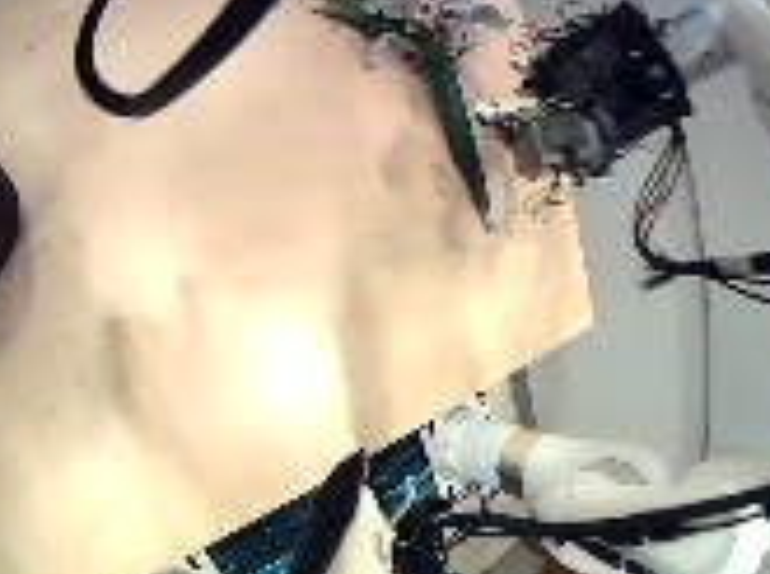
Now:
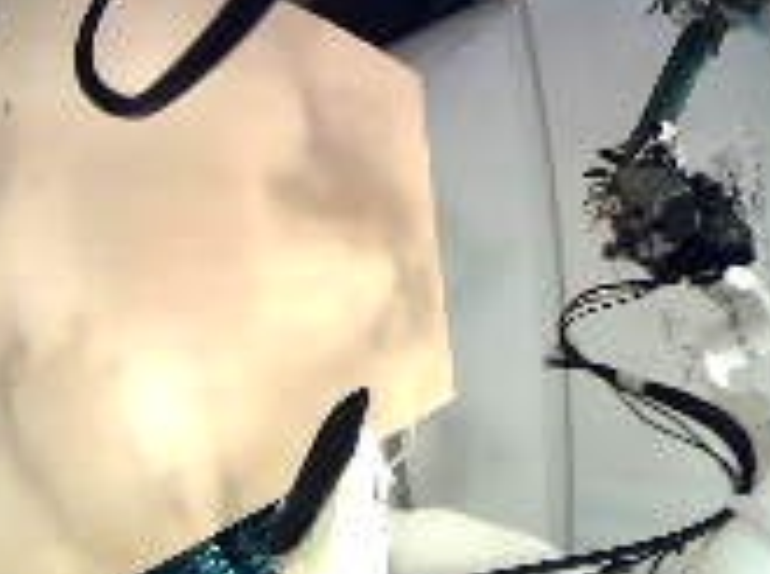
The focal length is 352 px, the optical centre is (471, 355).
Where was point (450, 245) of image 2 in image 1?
hidden
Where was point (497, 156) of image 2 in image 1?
hidden
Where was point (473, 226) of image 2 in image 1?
hidden
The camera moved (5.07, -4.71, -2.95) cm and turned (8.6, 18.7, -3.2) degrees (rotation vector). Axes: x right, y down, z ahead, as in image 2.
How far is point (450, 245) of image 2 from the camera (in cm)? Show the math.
In image 1: hidden, so can't triangulate
Estimated depth ≈ 124.2 cm
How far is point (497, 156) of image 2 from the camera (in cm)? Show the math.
In image 1: hidden, so can't triangulate
Estimated depth ≈ 109.3 cm
